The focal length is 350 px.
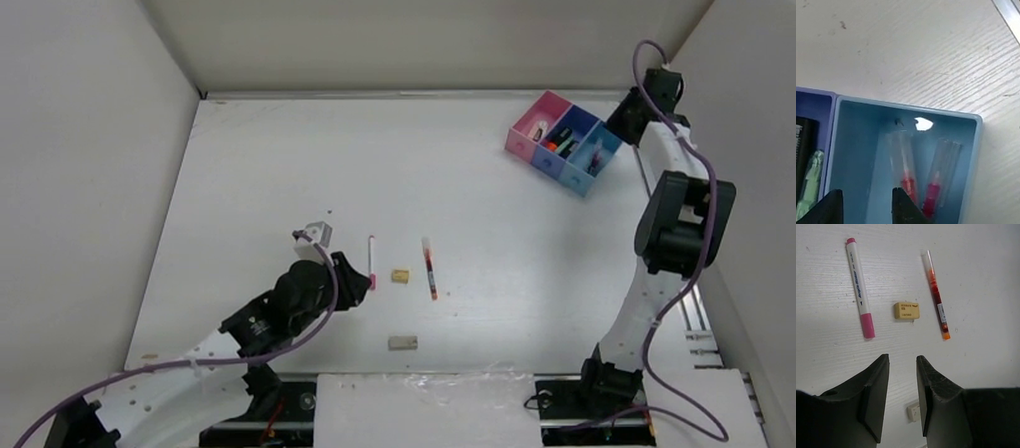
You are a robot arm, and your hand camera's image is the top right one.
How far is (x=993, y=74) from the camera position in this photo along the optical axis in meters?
0.235

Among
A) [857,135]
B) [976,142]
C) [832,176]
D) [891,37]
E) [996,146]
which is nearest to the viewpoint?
[976,142]

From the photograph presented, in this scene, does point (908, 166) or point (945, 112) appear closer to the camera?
point (945, 112)

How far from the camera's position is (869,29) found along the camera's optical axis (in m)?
0.258

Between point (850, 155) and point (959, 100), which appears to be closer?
point (850, 155)

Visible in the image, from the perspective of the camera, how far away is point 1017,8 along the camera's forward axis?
24.7 cm

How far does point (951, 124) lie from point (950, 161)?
2.4 centimetres

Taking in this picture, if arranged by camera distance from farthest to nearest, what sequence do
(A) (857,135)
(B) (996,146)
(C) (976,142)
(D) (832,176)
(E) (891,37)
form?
1. (E) (891,37)
2. (B) (996,146)
3. (A) (857,135)
4. (D) (832,176)
5. (C) (976,142)

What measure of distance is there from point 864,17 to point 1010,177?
15.0 cm

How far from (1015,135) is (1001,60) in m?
0.049

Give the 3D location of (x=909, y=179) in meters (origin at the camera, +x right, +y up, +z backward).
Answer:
(0.001, -0.046, -0.236)

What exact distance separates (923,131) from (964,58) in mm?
55

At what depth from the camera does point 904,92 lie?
0.816ft

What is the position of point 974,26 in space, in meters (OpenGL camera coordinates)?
(0.042, 0.055, -0.240)

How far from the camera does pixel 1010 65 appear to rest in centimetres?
23.4

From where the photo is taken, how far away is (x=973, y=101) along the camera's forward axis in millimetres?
237

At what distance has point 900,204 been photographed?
0.387 ft

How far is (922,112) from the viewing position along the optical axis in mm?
171

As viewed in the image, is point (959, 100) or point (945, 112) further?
point (959, 100)

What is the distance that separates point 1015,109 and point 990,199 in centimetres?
6.0

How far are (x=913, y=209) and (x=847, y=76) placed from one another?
0.536ft

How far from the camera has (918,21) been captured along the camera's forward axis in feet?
0.818

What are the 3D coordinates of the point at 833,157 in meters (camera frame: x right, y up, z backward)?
(-0.039, -0.024, -0.182)
